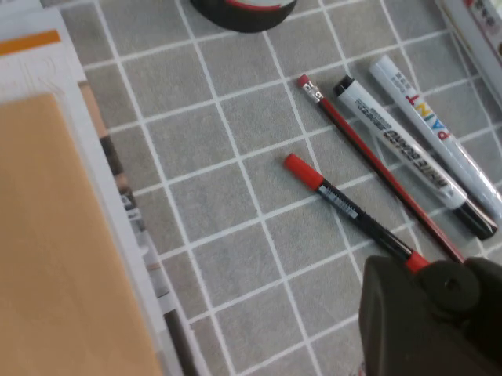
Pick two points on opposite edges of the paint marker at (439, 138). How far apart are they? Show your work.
Physical size ≈ 1.4 cm
Edges: (431, 145), (448, 131)
Apparent size = √((448 − 431)² + (145 − 131)²) = 22 px
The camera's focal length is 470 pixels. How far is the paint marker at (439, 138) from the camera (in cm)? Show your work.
Distance from the camera = focal length × physical size ÷ apparent size = 470 × 1.4 ÷ 22 = 29.9 cm
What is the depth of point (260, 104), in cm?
30.0
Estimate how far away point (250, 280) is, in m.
0.280
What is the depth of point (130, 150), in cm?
27.3
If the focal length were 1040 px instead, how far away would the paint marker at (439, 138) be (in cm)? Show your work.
Distance from the camera = focal length × physical size ÷ apparent size = 1040 × 1.4 ÷ 22 = 66.2 cm
